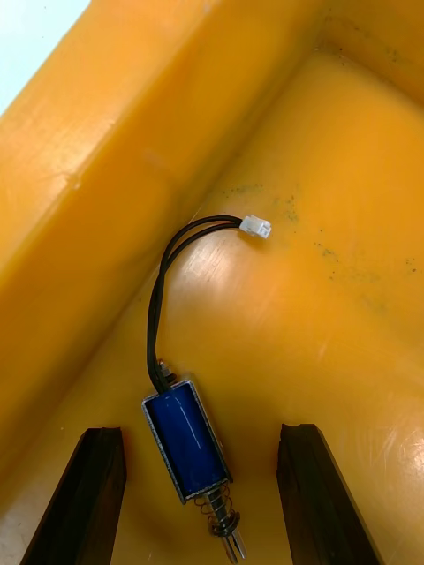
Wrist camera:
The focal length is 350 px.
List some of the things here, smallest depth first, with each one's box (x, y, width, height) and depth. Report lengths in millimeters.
blue solenoid: [142, 215, 129, 348]; 94 mm
yellow plastic bin: [0, 0, 424, 565]; 121 mm

